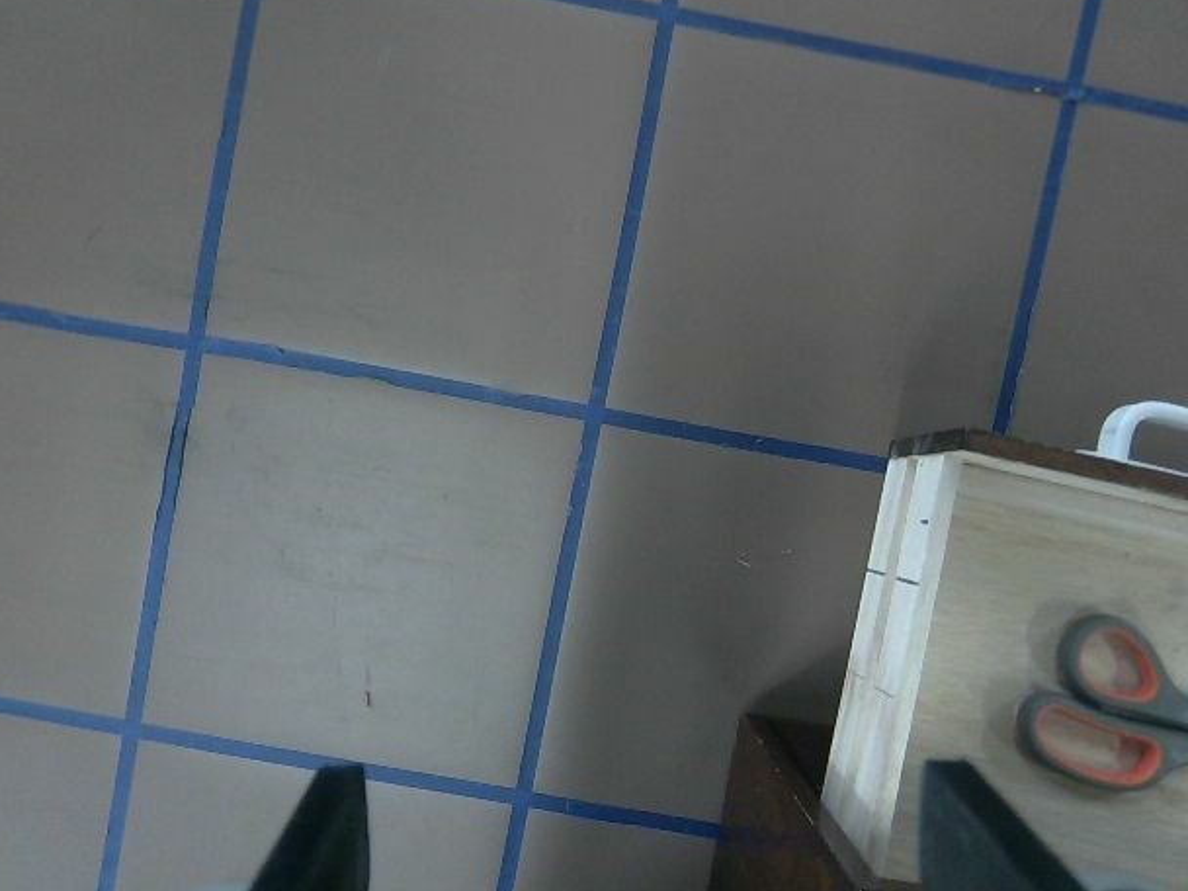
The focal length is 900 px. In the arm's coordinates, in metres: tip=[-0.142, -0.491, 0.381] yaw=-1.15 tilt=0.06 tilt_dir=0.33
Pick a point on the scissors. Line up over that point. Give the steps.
Scissors: pixel (1116, 737)
Spot straight below the gripper: (586, 526)
Gap right in the picture ≈ 0.248 m
Gap up in the picture ≈ -0.089 m
Picture right, in the arm's axes = (cos(yaw), sin(yaw)) = (cos(-1.15), sin(-1.15)) = (0.408, -0.913)
Picture up, in the arm's axes = (-sin(yaw), cos(yaw)) = (0.913, 0.408)
Move = gap right · picture right + gap up · picture up = 0.248 · (0.408, -0.913) + (-0.089) · (0.913, 0.408) = (0.020, -0.263) m
New position = tip + move = (-0.142, -0.491) + (0.020, -0.263) = (-0.122, -0.754) m
Length of the move = √(0.020² + (-0.263)²) = 0.264 m
Lined up before moving (within 0.02 m)? 0.264 ≥ 0.02, so no
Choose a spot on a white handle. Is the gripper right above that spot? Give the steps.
White handle: pixel (1120, 424)
Spot straight below the gripper: (586, 526)
Gap right in the picture ≈ 0.233 m
Gap up in the picture ≈ 0.059 m
Picture right, in the arm's axes = (cos(yaw), sin(yaw)) = (cos(-1.15), sin(-1.15)) = (0.408, -0.913)
Picture up, in the arm's axes = (-sin(yaw), cos(yaw)) = (0.913, 0.408)
Move = gap right · picture right + gap up · picture up = 0.233 · (0.408, -0.913) + 0.059 · (0.913, 0.408) = (0.149, -0.189) m
New position = tip + move = (-0.142, -0.491) + (0.149, -0.189) = (0.007, -0.680) m
Length of the move = √(0.149² + (-0.189)²) = 0.241 m
Lined up (within 0.02 m)? 0.241 ≥ 0.02, so no
